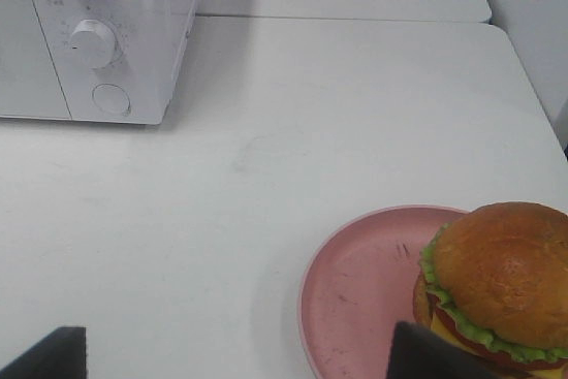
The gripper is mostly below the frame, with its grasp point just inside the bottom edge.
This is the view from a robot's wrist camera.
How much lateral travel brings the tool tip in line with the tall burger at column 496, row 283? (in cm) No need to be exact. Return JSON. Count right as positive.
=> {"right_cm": 16}
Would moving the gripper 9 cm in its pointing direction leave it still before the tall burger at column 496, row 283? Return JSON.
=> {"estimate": true}
